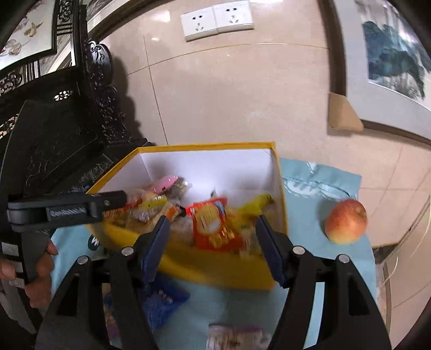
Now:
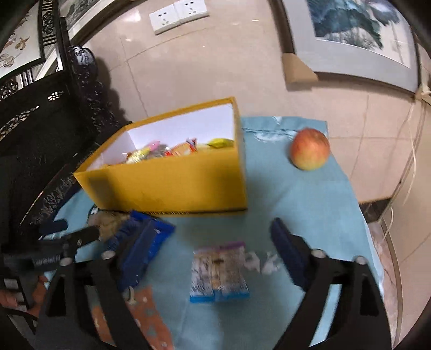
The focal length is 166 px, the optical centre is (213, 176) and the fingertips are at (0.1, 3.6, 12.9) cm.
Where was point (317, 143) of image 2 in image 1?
[357, 221]
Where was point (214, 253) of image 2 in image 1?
[230, 334]
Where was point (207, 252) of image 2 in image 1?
[223, 331]
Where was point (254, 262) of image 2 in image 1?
[268, 344]
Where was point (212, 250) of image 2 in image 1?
[229, 331]
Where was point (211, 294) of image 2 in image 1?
out of view
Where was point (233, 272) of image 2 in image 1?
out of view
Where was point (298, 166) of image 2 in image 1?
[330, 238]
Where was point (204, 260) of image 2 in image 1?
[220, 340]
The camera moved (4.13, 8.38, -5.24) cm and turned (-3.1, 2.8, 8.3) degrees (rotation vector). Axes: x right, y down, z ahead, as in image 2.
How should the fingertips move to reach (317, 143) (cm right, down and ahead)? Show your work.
Same point in image 1: (357, 221)
Lens distortion: too large to triangulate
Depth by eye: about 23.7 cm
Right of the camera: about 17.6 cm
Down from the camera: about -5.6 cm
Offset = (right, down, depth) - fingertips = (17.6, -5.6, 23.7) - (0.1, 3.6, 12.9) = (17.5, -9.2, 10.8) cm
Would the fingertips close on that exact spot? no
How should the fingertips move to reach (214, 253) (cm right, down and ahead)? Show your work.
Same point in image 1: (230, 334)
Lens distortion: too large to triangulate
Depth by eye: about 19.6 cm
Right of the camera: about 0.0 cm
Down from the camera: about 9.8 cm
Offset = (right, down, depth) - fingertips = (0.0, 9.8, 19.6) - (0.1, 3.6, 12.9) = (-0.1, 6.2, 6.7) cm
Would the fingertips close on that exact spot? no
